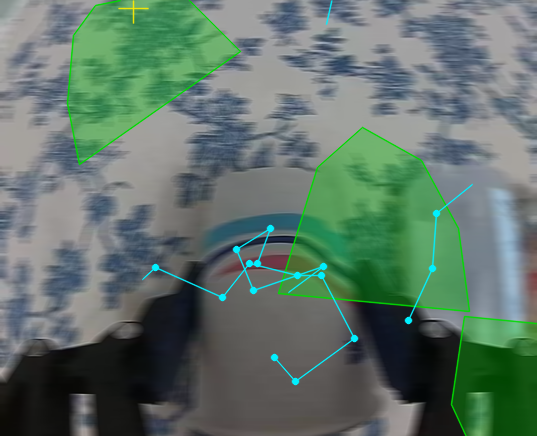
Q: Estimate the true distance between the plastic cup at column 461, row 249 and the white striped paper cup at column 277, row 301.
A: 0.074 m
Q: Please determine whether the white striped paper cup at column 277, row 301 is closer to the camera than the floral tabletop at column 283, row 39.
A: yes
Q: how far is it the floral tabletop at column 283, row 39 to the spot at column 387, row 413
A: 0.232 m
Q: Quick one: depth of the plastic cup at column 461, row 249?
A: 0.108 m
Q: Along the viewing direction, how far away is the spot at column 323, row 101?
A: 0.178 m
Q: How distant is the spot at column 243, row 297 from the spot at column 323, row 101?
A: 0.131 m
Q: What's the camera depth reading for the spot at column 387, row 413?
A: 0.134 m
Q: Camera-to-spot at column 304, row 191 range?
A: 0.113 m
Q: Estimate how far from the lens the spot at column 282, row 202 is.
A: 0.109 m
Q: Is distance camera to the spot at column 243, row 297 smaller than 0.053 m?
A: no
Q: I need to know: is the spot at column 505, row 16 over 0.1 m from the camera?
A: yes
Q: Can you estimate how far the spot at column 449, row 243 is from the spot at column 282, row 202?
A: 0.068 m
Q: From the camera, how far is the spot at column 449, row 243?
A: 0.112 m
